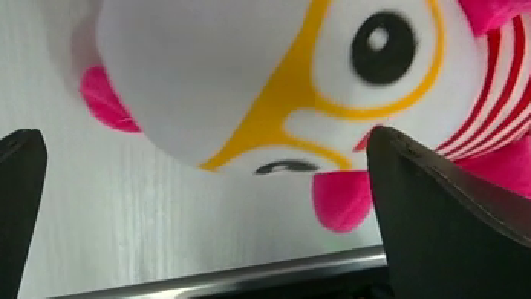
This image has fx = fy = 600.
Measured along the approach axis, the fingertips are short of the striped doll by 31 mm.
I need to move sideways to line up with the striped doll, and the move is 24 mm right.
